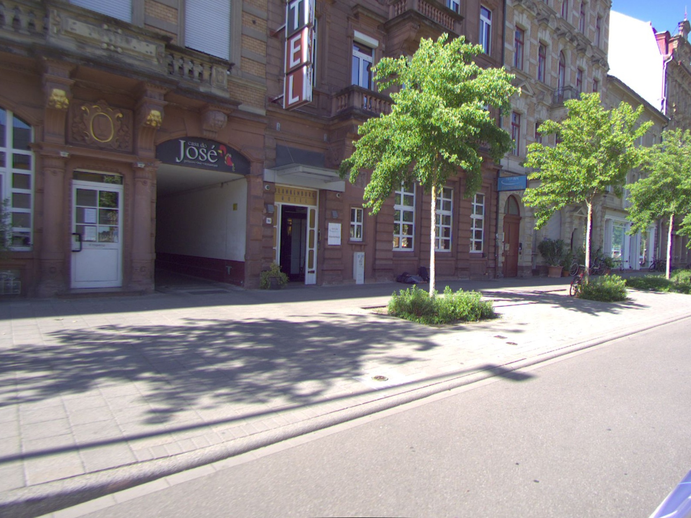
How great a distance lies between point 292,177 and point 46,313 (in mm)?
6914

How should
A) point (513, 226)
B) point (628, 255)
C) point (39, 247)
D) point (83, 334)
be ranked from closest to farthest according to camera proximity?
1. point (83, 334)
2. point (39, 247)
3. point (513, 226)
4. point (628, 255)

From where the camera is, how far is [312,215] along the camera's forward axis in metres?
13.5

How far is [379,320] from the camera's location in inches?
318

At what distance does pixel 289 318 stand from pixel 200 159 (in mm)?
5384

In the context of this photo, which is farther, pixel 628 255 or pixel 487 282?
pixel 628 255

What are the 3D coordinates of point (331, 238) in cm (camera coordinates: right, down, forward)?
(-45, -63, 1349)

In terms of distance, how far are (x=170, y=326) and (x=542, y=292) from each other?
11736 mm

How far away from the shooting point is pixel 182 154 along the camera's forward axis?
10.7m

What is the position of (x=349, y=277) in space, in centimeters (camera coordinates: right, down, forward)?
(15, 60, 1408)

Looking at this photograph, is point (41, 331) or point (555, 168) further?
point (555, 168)

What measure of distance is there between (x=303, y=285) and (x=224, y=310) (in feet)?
15.0

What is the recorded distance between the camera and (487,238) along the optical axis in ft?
62.9

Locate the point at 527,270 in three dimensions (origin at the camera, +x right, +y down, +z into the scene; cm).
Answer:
(908, 54, 2104)

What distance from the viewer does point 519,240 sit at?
830 inches

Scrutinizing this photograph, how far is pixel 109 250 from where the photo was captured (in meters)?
10.0

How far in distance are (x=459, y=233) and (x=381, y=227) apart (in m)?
4.49

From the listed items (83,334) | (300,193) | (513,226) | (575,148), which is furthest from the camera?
(513,226)

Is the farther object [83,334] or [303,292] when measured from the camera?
[303,292]

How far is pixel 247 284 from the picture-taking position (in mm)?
11919

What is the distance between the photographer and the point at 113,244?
10069 mm

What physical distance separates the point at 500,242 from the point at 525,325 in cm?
1180

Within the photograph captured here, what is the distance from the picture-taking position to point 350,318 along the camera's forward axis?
8160 mm
